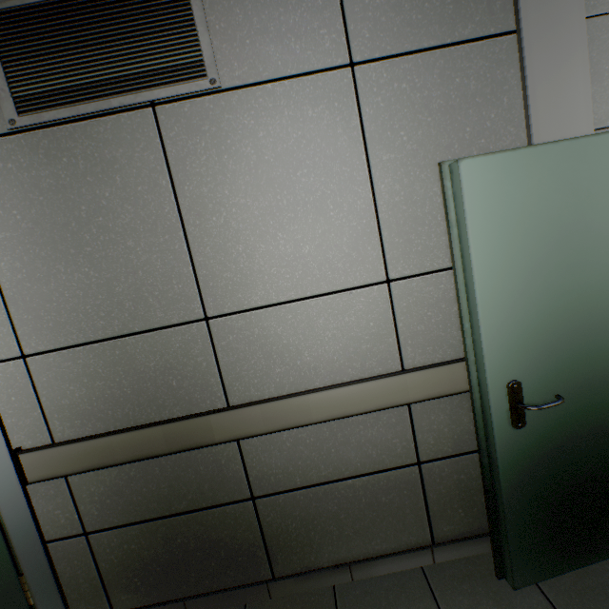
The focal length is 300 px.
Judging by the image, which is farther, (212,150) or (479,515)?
(479,515)

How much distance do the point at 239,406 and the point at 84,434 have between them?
32.3 inches

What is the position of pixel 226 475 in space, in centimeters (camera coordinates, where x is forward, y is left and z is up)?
(162, 41, -91)

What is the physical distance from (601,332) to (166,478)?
7.32 ft

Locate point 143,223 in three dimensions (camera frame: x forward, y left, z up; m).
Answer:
(1.44, 0.76, 0.38)

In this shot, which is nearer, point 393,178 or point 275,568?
point 393,178

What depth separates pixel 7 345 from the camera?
1.49 metres

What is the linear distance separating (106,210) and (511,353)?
76.9 inches

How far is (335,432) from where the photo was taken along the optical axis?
5.27ft

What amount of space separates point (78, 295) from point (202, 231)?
0.68 metres

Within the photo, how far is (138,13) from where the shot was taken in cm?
132

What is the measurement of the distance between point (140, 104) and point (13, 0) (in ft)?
2.09

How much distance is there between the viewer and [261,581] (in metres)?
1.70

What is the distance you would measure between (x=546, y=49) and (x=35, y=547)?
351 cm

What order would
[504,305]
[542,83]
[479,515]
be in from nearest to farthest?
[504,305], [542,83], [479,515]

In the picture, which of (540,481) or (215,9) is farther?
(540,481)

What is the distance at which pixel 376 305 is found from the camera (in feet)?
5.01

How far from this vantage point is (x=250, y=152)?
55.8 inches

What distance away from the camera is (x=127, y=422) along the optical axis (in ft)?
5.12

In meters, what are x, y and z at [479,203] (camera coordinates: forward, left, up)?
(1.24, -0.71, 0.41)

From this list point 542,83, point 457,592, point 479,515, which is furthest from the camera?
point 479,515

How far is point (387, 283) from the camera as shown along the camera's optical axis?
1516 millimetres

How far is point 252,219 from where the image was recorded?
146 cm
